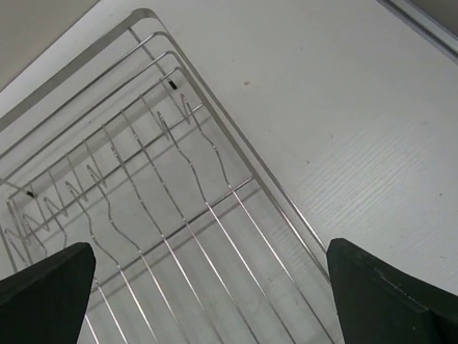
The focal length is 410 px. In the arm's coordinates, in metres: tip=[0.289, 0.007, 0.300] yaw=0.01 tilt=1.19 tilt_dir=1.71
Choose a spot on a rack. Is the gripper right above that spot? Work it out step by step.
Rack: at (212, 338)
Where the gripper would land: (312, 294)
Error right in the picture ≈ -0.104 m
Error up in the picture ≈ -0.040 m
Picture right, in the arm's axes = (cos(yaw), sin(yaw)) = (cos(0.01), sin(0.01)) = (1.000, 0.010)
Picture up, in the arm's axes = (-sin(yaw), cos(yaw)) = (-0.010, 1.000)
Move = error right × picture right + error up × picture up = -0.104 × (1.000, 0.010) + (-0.040) × (-0.010, 1.000) = (-0.104, -0.041) m
New position = tip + move = (0.289, 0.007) + (-0.104, -0.041) = (0.185, -0.034) m
Distance to move = √((-0.104)² + (-0.041)²) = 0.112 m
Lined up (within 0.02 m)? 0.112 ≥ 0.02, so no
